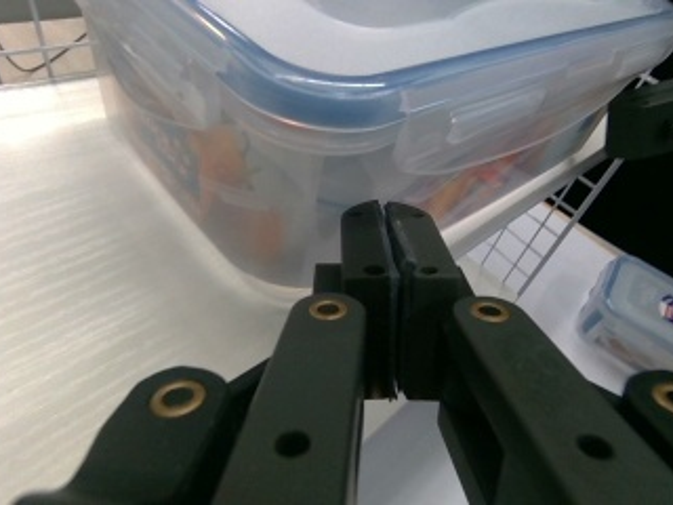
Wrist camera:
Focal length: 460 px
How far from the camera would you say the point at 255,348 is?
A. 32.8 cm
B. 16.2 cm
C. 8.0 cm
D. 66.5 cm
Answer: A. 32.8 cm
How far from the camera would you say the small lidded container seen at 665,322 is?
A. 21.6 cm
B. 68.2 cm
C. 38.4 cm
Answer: C. 38.4 cm
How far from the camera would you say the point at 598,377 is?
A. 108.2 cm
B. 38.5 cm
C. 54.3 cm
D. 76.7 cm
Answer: B. 38.5 cm
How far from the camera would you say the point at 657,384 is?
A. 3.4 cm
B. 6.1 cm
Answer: B. 6.1 cm
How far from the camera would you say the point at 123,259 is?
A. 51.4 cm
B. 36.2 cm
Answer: B. 36.2 cm
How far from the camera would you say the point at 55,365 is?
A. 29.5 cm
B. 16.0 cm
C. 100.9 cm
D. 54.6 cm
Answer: A. 29.5 cm
